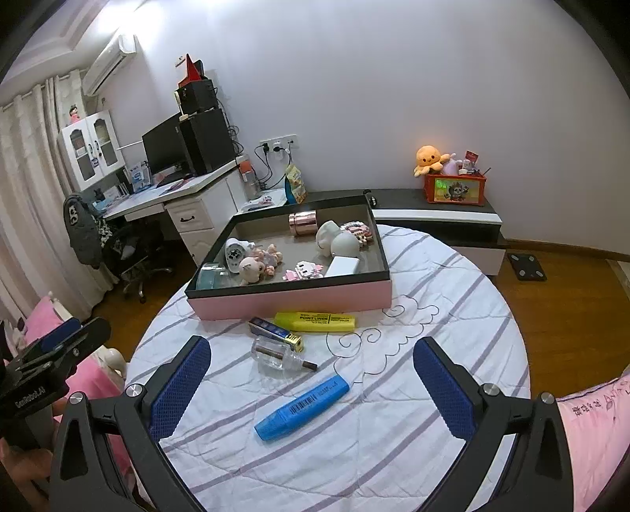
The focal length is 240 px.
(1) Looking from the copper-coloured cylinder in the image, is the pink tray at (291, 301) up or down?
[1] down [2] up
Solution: [1]
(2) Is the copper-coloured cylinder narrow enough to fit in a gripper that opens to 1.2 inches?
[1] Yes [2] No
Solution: [2]
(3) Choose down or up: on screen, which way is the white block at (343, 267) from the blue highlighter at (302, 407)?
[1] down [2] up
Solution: [2]
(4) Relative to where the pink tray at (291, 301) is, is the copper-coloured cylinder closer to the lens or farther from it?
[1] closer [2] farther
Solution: [2]
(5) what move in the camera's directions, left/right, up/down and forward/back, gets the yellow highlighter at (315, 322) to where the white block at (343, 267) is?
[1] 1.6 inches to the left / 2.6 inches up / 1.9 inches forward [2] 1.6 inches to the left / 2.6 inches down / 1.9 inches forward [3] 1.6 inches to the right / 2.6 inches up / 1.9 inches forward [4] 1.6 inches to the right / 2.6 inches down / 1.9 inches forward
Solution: [3]
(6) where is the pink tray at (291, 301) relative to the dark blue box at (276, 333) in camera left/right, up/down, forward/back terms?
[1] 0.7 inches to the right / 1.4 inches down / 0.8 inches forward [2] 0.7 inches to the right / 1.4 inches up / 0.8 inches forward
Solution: [2]
